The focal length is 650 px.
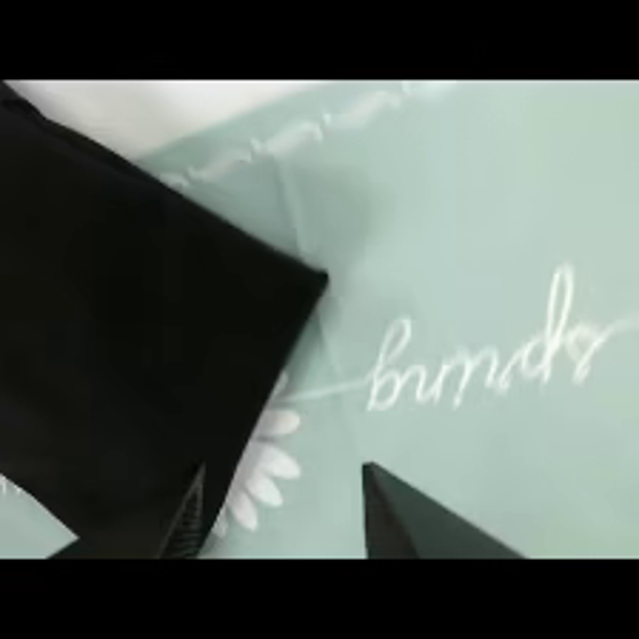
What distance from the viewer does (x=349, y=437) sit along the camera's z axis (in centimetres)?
30.9

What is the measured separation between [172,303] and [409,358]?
11.9 centimetres

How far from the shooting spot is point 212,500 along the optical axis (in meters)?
0.34

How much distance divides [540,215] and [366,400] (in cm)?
10.8

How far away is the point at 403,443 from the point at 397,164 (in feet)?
0.40

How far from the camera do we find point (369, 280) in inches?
11.46

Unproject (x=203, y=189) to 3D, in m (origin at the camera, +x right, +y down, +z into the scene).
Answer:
(-0.036, -0.081, 0.318)

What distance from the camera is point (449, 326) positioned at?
0.914ft

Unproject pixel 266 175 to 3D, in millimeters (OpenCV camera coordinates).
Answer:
(-5, -83, 303)

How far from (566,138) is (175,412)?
0.22 metres

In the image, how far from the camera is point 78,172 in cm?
33.4

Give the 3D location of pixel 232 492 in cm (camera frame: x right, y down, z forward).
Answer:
(-2.4, 7.3, 34.7)

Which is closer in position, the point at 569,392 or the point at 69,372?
the point at 569,392

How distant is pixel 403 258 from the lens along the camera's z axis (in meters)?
0.28

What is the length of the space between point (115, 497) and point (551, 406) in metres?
0.23

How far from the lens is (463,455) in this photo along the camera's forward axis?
286 millimetres

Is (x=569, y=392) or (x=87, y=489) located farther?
(x=87, y=489)

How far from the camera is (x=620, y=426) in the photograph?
0.25m

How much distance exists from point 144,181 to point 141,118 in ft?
0.10

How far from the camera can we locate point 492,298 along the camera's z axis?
0.27 metres
